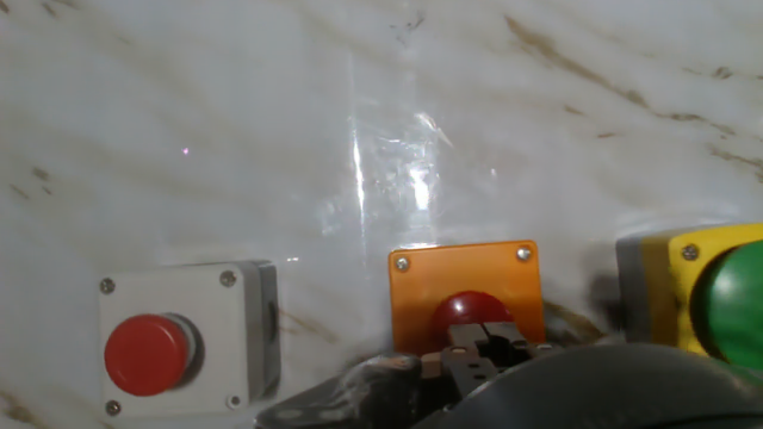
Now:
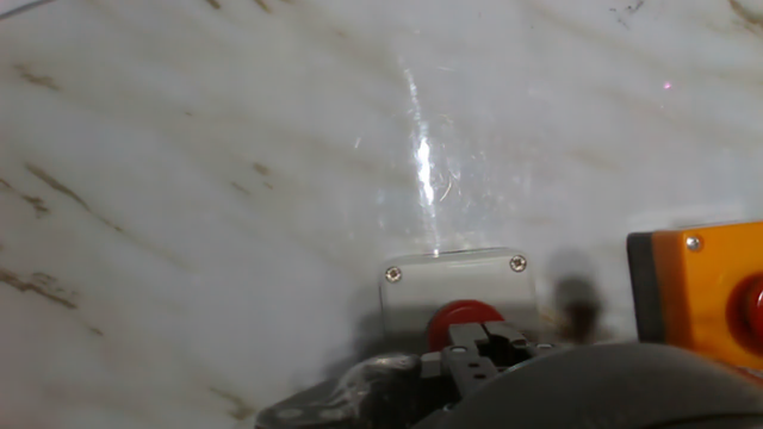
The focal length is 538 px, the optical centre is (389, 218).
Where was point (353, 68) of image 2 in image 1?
[136, 75]
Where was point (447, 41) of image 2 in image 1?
[230, 51]
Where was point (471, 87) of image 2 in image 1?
[252, 98]
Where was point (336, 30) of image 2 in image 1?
[121, 37]
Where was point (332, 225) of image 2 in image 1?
[108, 231]
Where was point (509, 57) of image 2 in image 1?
[290, 70]
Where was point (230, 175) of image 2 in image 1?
[11, 178]
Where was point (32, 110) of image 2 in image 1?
out of view
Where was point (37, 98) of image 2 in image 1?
out of view
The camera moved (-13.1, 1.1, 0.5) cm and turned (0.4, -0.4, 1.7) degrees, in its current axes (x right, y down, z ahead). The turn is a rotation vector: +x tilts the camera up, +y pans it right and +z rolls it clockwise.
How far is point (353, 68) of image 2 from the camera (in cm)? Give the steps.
In image 1: (136, 75)
Lens distortion: small
With the camera's turn undone = (136, 75) rotated by (-0.4, 0.4, -1.7) degrees = (137, 87)
Shift in x = 137 − 353 = -216 px
Pixels from centre = 137 − 389 = -252 px
Depth = (focal length × move right − pixels from centre × move ahead) ÷ shift = (538 × (-13.1) − (-252) × 0.5) ÷ (-216) = (-7047.8 − (-126)) ÷ (-216) = -6921.8 ÷ (-216) = 32.0 cm
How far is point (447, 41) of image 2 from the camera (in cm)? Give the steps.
In image 1: (230, 51)
Lens distortion: small
With the camera's turn undone = (230, 51) rotated by (-0.4, 0.4, -1.7) degrees = (230, 60)
Shift in x = 230 − 447 = -217 px
Pixels from centre = 230 − 389 = -159 px
Depth = (focal length × move right − pixels from centre × move ahead) ÷ shift = (538 × (-13.1) − (-159) × 0.5) ÷ (-217) = (-7047.8 − (-79.5)) ÷ (-217) = -6968.3 ÷ (-217) = 32.1 cm
